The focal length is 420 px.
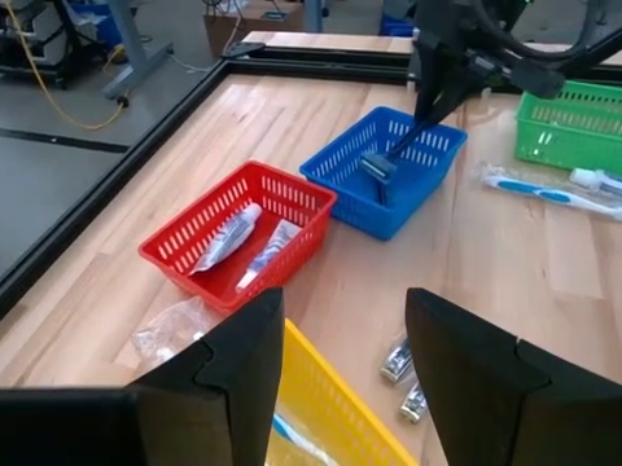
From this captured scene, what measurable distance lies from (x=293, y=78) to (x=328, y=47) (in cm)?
11.2

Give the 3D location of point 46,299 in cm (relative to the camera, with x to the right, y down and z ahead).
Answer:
(-25.0, 6.3, 39.1)

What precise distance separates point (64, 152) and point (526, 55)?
228.9 cm

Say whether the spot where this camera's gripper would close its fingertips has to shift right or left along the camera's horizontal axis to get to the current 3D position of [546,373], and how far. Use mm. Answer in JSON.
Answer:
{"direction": "right", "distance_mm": 25}

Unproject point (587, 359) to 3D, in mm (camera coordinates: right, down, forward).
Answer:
(210, 96, 315)

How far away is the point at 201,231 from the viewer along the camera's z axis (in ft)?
1.321

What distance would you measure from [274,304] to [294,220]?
0.339m

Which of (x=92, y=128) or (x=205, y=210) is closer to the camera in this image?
(x=205, y=210)

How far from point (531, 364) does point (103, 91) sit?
2942mm

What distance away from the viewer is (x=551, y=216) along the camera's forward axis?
422mm

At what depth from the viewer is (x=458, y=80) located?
39.4 cm

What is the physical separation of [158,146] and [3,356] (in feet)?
1.009

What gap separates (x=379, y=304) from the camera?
1.187 feet

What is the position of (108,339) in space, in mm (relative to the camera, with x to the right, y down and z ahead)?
(-174, 92, 357)

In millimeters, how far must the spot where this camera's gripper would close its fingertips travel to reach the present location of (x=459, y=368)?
38

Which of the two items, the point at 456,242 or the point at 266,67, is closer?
the point at 456,242

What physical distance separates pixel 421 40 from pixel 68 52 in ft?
9.520

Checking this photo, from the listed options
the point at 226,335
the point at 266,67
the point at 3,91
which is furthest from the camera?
the point at 3,91

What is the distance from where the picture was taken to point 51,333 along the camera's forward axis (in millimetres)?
365

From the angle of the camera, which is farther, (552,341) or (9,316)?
(9,316)

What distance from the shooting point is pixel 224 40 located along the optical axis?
2633 mm

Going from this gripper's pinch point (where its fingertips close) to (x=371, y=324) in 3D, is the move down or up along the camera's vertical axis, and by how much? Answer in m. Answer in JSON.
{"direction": "down", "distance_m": 0.056}

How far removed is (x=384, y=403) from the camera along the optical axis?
30.2 cm

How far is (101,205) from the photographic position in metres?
0.478

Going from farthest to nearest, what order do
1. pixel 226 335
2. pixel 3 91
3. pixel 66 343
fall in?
pixel 3 91, pixel 66 343, pixel 226 335

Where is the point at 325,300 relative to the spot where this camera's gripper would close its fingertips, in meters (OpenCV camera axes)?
(0.003, 0.040, 0.259)

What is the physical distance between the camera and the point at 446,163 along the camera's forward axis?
43.3cm
